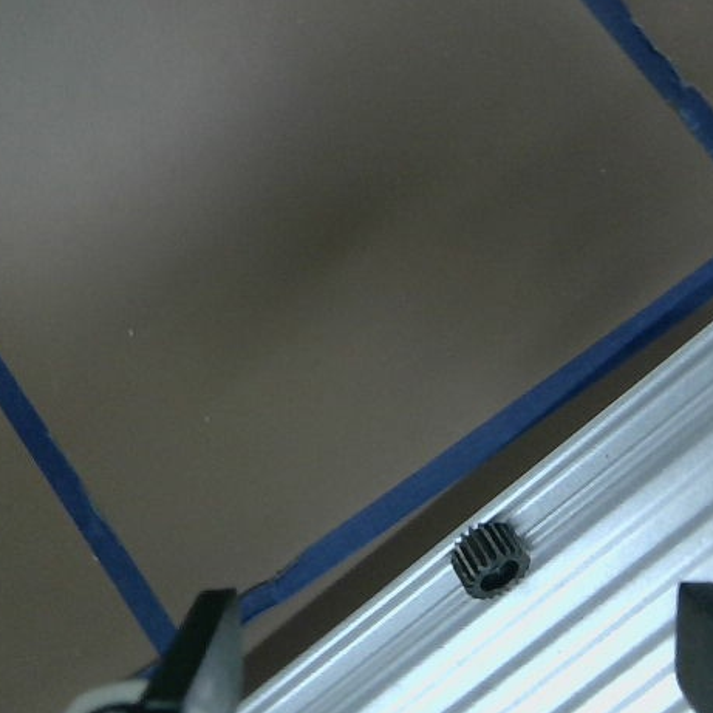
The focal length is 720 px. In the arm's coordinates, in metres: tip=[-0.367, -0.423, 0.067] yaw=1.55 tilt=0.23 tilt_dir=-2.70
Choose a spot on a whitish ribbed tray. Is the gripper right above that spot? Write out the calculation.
Whitish ribbed tray: at (707, 484)
Where the gripper would land: (460, 556)
Offset right in the picture: about 0.076 m
Offset up in the picture: about 0.019 m
Picture right, in the arm's axes = (cos(yaw), sin(yaw)) = (cos(1.55), sin(1.55)) = (0.021, 1.000)
Picture up, in the arm's axes = (-sin(yaw), cos(yaw)) = (-1.000, 0.021)
Move = offset right * picture right + offset up * picture up = 0.076 * (0.021, 1.000) + 0.019 * (-1.000, 0.021) = (-0.017, 0.076) m
Goal = tip + move = (-0.367, -0.423) + (-0.017, 0.076) = (-0.384, -0.347) m
Length of the move = sqrt((-0.017)^2 + 0.076^2) = 0.078 m
Lined up (within 0.02 m)? 0.078 >= 0.02, so no
